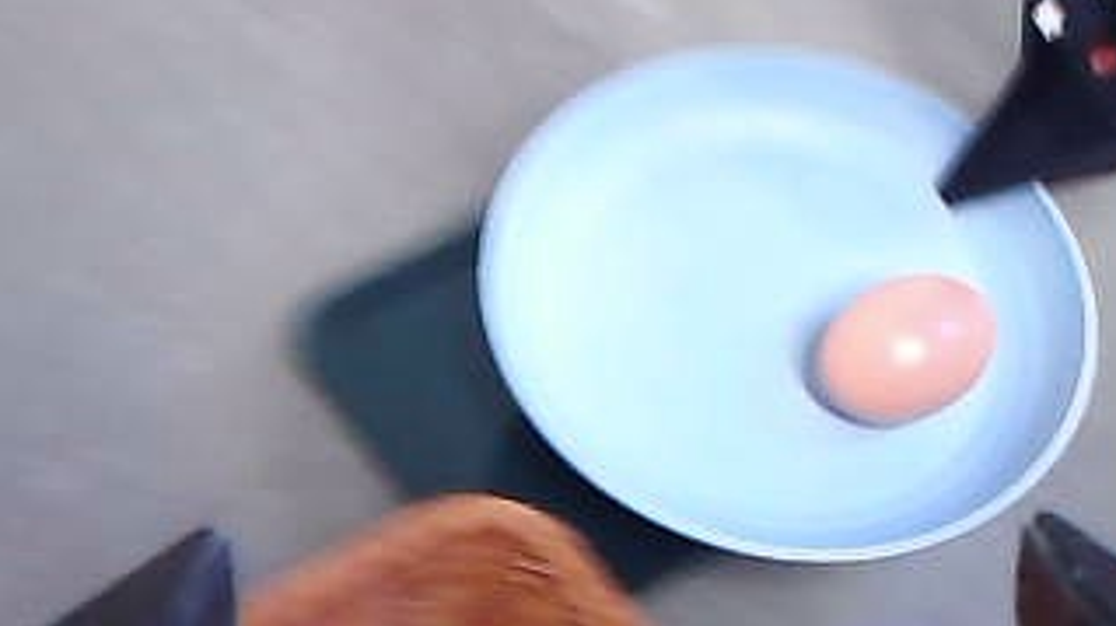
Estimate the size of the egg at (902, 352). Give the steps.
Real size ≈ 6.6 cm
Edges: (842, 413), (968, 287)
Apparent size = √((968 - 842)² + (413 - 287)²) = 178 px
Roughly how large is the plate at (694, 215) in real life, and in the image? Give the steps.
Real size ≈ 22.3 cm
Edges: (484, 304), (1093, 304)
Apparent size = 1093 - 484 = 609 px
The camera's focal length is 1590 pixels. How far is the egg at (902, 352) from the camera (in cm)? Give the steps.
Distance from the camera = focal length · real size / apparent size = 1590 · 6.6 / 178 = 59.0 cm
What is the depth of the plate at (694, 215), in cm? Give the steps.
Distance from the camera = focal length · real size / apparent size = 1590 · 22.3 / 609 = 58.2 cm
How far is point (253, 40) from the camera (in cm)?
70.6
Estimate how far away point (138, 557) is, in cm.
52.8
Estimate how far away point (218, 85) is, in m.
0.685
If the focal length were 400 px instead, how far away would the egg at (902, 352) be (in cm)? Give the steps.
Distance from the camera = focal length · real size / apparent size = 400 · 6.6 / 178 = 14.8 cm
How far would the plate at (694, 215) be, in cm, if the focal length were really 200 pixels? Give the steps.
Distance from the camera = focal length · real size / apparent size = 200 · 22.3 / 609 = 7.3 cm
